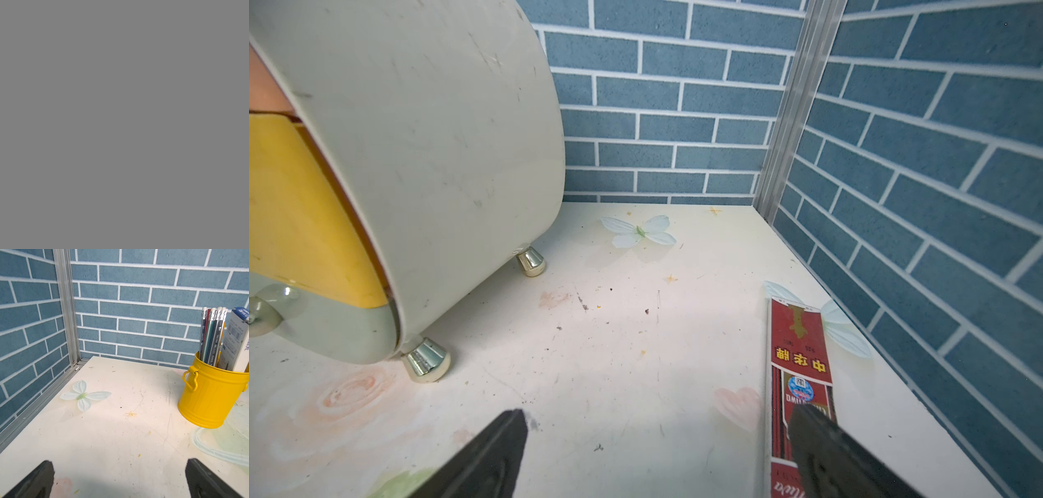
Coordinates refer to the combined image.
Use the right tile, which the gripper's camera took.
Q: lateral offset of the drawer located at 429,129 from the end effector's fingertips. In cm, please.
Roughly 11.2 cm to the left.
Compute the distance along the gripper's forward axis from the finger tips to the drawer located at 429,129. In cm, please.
It's 8.8 cm.
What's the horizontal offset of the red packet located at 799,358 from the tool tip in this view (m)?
It's 0.130 m to the right.
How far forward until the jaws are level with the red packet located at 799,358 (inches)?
4.8 in ahead.
